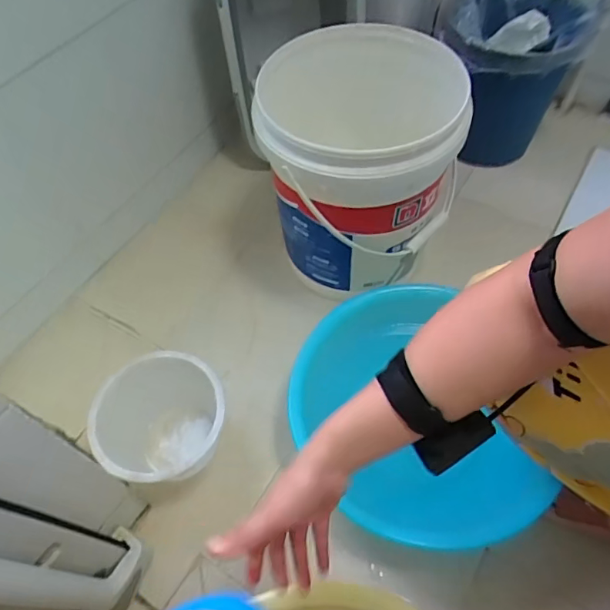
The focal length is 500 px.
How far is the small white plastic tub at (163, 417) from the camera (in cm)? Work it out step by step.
Edge pixels: (87, 418), (224, 417)
True size ≈ 20.5 cm
Apparent size = √((224 − 87)² + (418 − 417)²) = 137 px
Depth = focal length × true size ÷ apparent size = 500 × 20.5 ÷ 137 = 74.8 cm
